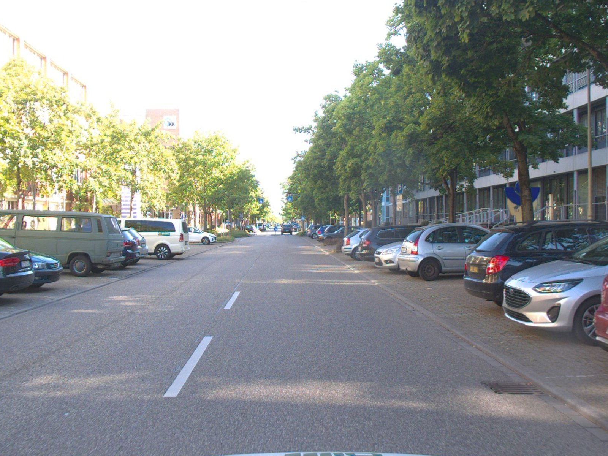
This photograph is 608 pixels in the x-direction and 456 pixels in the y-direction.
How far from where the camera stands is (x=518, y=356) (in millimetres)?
7292

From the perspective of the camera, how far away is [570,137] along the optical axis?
79.1 feet

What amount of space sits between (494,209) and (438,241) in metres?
35.0

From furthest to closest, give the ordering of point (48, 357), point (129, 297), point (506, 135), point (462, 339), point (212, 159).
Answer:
point (212, 159) → point (506, 135) → point (129, 297) → point (462, 339) → point (48, 357)

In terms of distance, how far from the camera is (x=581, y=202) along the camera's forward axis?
130ft

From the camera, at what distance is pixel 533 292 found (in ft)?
26.7

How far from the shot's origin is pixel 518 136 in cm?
2321

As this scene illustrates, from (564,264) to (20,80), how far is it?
29.5 m

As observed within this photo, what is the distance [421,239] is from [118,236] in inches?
378

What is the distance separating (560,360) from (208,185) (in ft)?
166

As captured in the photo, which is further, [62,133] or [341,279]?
[62,133]

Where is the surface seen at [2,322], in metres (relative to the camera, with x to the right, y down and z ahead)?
(-5.18, 1.54, 10.52)

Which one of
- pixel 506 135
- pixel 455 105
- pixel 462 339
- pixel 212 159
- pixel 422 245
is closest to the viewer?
pixel 462 339

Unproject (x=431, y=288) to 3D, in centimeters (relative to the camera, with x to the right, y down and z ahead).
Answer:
(304, 138, 1462)

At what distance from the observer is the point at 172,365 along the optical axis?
681cm

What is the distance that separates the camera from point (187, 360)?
707 centimetres

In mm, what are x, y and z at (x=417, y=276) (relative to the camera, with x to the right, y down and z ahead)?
(3322, 1349, 18038)

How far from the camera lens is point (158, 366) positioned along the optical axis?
683cm

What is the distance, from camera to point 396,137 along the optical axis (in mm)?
20021

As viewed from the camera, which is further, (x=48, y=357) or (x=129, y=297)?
(x=129, y=297)

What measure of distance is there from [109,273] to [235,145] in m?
39.8

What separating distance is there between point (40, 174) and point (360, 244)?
1806 centimetres

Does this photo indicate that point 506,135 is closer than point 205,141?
Yes
